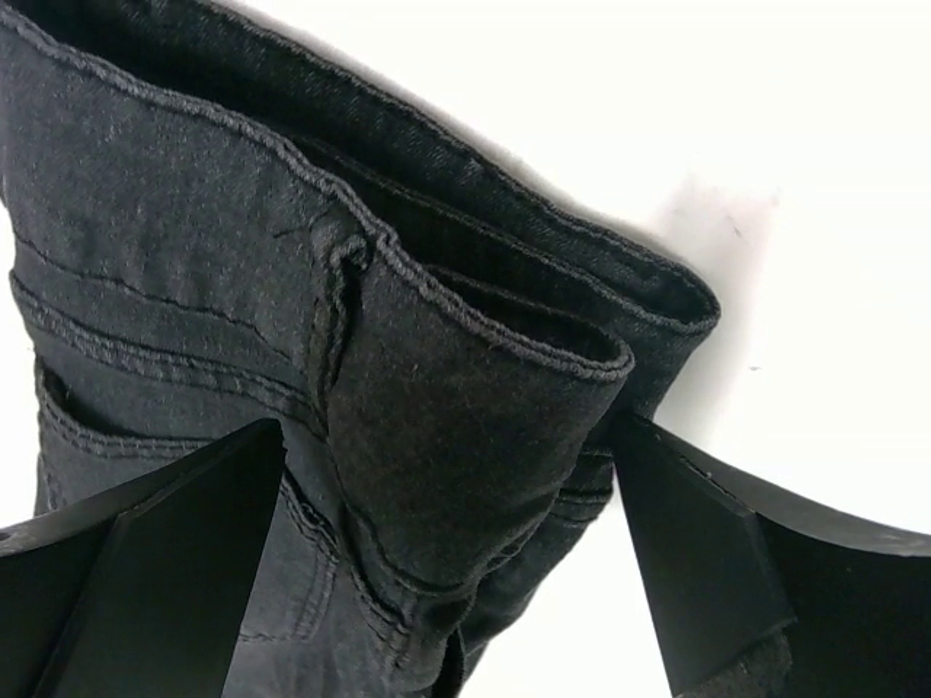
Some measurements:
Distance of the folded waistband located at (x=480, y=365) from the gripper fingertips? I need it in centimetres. 4.7 centimetres.
